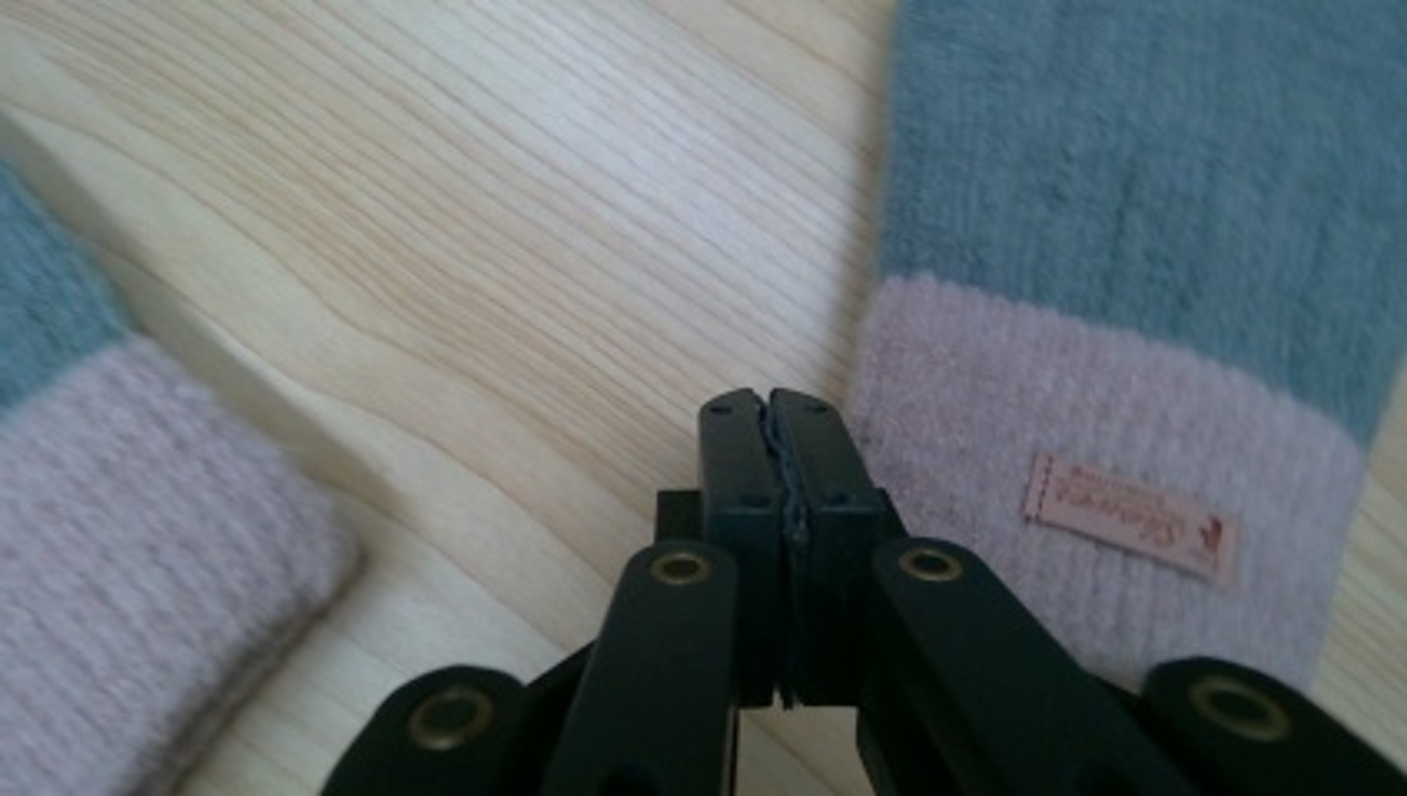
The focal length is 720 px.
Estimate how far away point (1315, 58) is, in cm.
13.8
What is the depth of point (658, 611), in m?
0.06
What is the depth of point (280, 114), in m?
0.13
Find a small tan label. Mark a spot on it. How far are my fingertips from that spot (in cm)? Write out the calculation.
Where the fingertips would meet: pixel (759, 439), depth ≈ 11.2 cm
Small tan label: pixel (1086, 502), depth ≈ 10.1 cm
Ahead = object depth − fingertip depth = 10.1 − 11.2 = -1.1 cm
Right of the fingertips ≈ 4.5 cm
Down from the fingertips ≈ 0.8 cm
Straight-line distance = √(ahead² + right² + down²) = √((-1.1)² + 4.5² + 0.8²) = 4.7 cm
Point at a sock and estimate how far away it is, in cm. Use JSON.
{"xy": [1136, 323], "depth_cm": 10.9}
